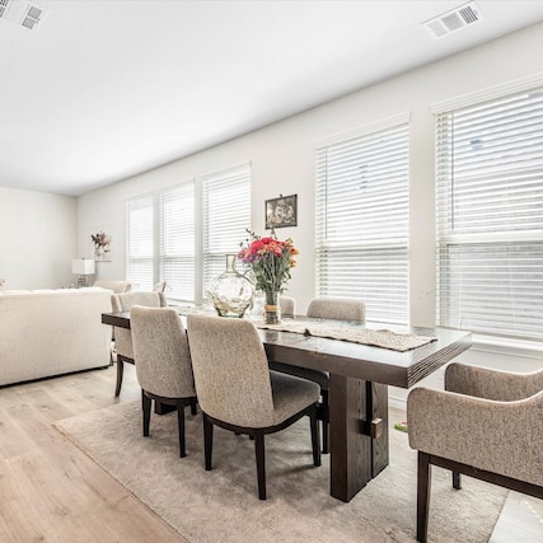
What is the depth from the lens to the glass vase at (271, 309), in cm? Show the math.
Opposite edges: (271, 290), (272, 324)
True size across the view ≈ 21.9 cm
Size in the image = √((272 − 271)² + (324 − 290)²) = 34 px
Focal length ≈ 370 px
Depth = focal length × true size / size in the image = 370 × 21.9 / 34 = 238.3 cm
